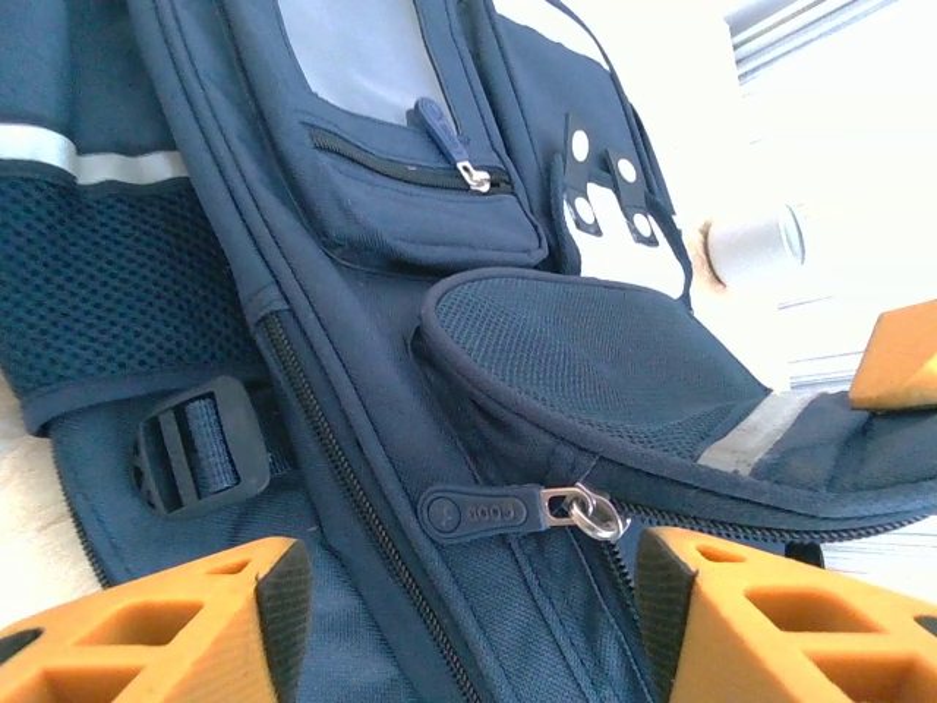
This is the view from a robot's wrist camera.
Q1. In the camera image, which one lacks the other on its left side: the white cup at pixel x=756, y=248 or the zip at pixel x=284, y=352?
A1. the zip

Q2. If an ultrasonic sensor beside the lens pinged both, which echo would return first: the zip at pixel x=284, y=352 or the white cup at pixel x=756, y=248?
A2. the zip

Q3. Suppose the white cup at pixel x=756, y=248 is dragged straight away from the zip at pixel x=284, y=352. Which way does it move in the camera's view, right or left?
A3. right

